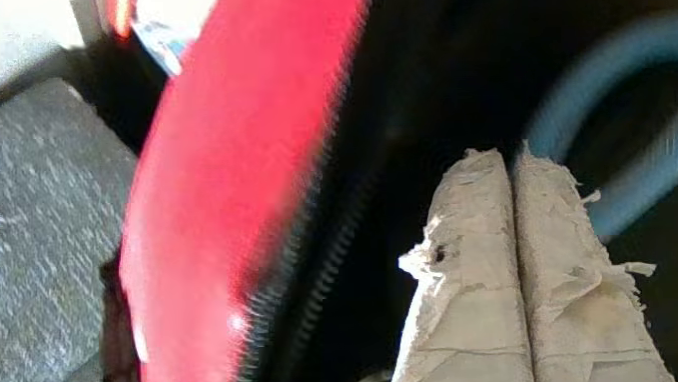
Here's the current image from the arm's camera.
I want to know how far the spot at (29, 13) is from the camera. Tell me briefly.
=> That's 593mm.
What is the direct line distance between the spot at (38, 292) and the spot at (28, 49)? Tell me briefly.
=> About 241mm.
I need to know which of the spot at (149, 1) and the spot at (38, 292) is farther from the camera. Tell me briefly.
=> The spot at (38, 292) is farther.
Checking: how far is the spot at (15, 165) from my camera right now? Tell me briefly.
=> That's 716mm.
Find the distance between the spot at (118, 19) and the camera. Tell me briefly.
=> The depth is 712mm.
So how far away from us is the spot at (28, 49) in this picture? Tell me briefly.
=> Close to 685mm.
